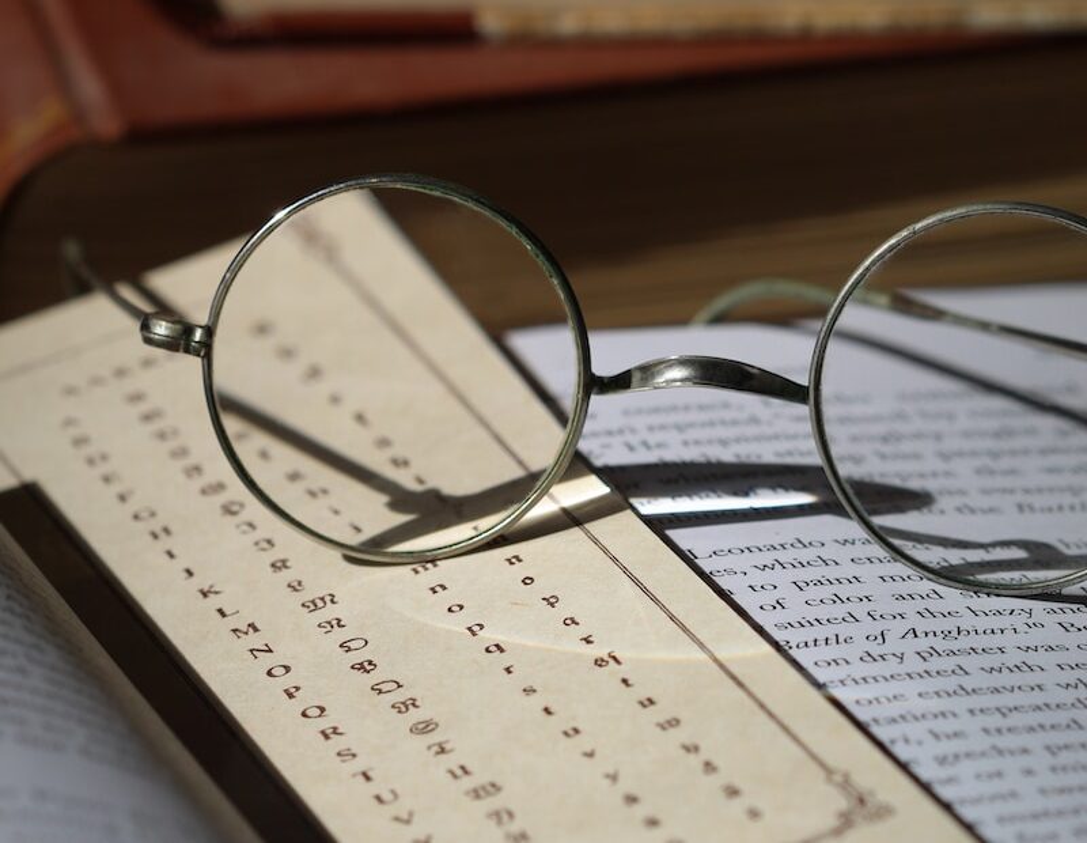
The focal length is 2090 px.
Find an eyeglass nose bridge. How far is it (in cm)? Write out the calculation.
Pixel: (700, 377)
Endpoints: (594, 374), (806, 388)
Apparent span = sqrt((806 - 594)**2 + (388 - 374)**2) = 212 px
Real span ~ 2.2 cm
Depth = focal length * real span / apparent span = 2090 * 2.2 / 212 = 21.7 cm
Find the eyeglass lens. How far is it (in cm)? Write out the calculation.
Pixel: (381, 369)
Endpoints: (362, 189), (402, 548)
Apparent span = sqrt((402 - 362)**2 + (548 - 189)**2) = 361 px
Real span ~ 4.3 cm
Depth = focal length * real span / apparent span = 2090 * 4.3 / 361 = 24.9 cm
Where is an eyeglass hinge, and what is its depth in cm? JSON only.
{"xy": [175, 333], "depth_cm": 22.1}
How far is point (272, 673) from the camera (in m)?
0.205
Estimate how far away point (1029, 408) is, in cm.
24.8
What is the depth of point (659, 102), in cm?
29.4
